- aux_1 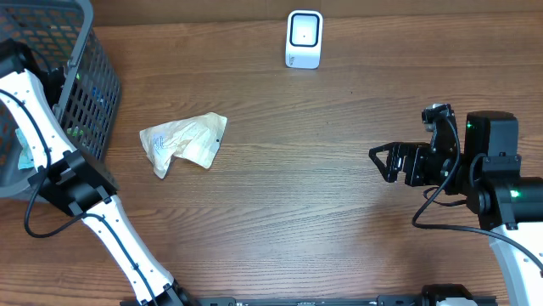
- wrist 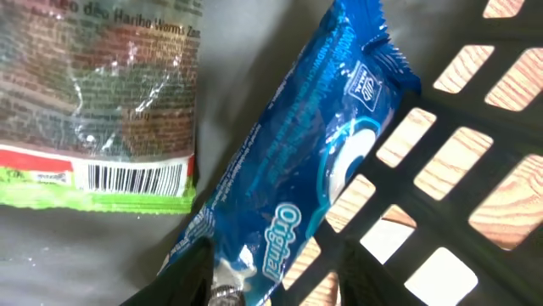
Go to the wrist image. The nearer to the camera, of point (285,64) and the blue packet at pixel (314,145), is the blue packet at pixel (314,145).
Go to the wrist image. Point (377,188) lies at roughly 0.11 m from the camera.
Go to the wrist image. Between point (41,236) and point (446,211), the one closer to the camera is point (446,211).
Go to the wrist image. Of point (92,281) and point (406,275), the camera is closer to point (406,275).
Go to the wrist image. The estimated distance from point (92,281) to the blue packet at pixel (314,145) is 0.14 m.
